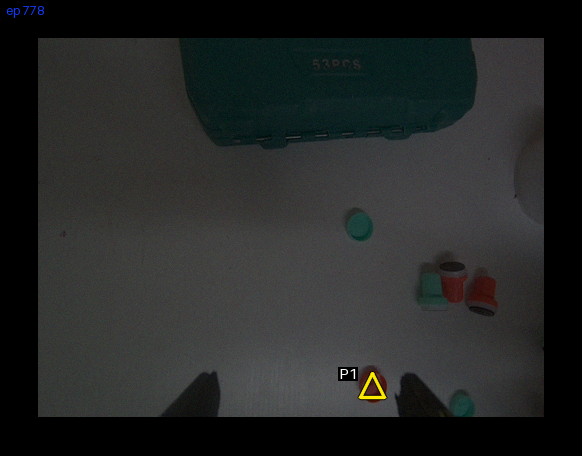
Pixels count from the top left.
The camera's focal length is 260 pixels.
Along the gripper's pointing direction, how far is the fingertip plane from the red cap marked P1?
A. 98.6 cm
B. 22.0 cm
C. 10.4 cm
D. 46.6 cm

C

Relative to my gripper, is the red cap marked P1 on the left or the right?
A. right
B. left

A

